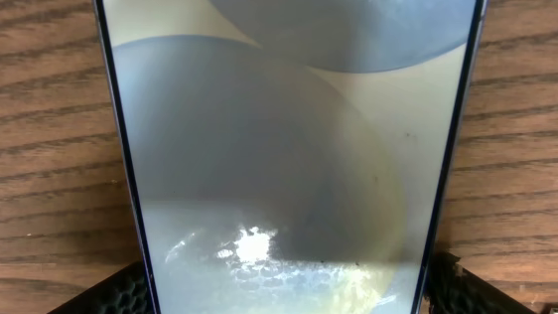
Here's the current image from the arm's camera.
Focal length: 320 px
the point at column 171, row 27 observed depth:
0.064 m
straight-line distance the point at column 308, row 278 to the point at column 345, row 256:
0.012 m
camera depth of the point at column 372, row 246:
0.081 m
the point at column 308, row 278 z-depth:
0.085 m
